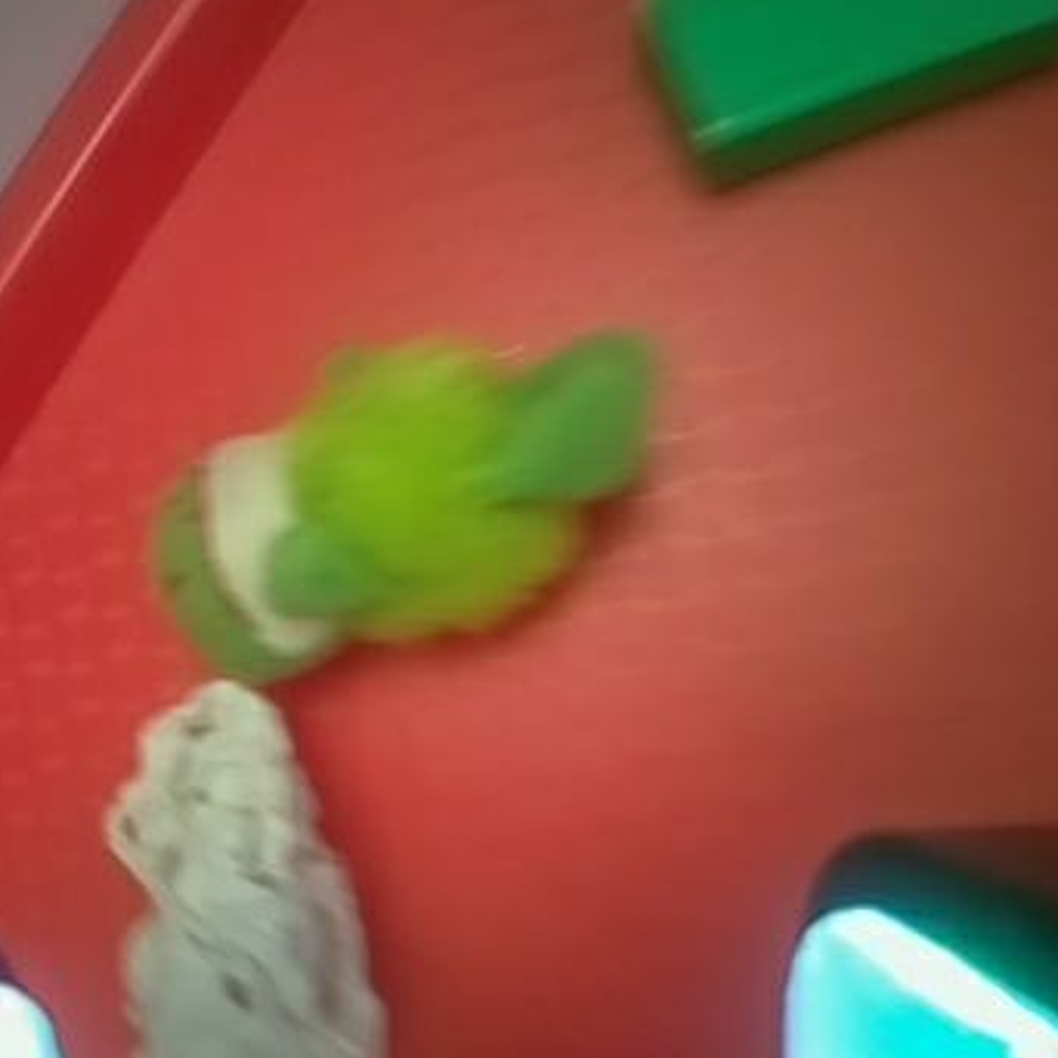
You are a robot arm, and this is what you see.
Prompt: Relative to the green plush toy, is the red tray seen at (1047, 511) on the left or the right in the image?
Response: right

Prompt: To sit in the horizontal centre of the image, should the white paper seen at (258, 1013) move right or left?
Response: right

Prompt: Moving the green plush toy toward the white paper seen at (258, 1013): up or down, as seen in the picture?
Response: down

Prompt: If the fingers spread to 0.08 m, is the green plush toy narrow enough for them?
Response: yes

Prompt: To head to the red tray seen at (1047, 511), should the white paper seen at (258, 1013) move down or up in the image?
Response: up

